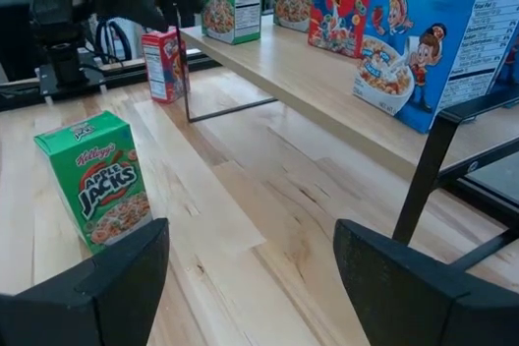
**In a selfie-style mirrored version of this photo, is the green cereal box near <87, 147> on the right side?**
yes

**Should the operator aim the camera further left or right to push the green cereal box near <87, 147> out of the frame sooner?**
right

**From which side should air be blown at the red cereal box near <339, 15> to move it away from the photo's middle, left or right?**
left

